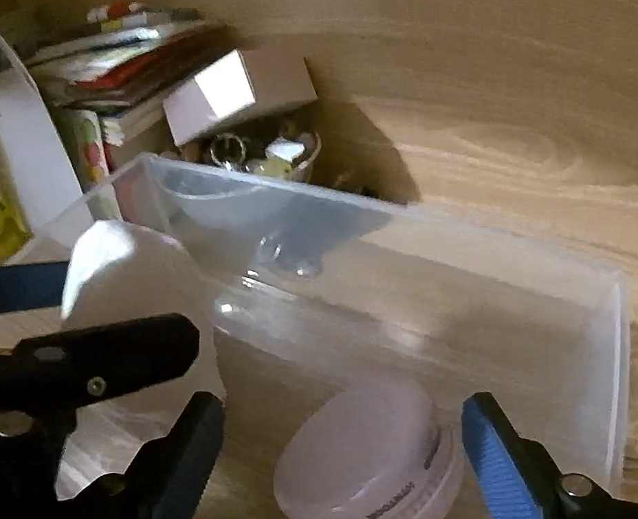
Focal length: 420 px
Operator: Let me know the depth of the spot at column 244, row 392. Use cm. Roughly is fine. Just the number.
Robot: 20
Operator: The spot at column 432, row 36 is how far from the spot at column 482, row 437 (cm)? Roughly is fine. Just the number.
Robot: 22
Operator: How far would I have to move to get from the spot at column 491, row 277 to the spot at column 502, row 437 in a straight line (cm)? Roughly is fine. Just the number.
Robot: 9
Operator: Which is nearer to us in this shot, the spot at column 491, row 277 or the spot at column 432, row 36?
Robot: spot at column 491, row 277
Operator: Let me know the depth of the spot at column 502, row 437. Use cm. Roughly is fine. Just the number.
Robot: 9
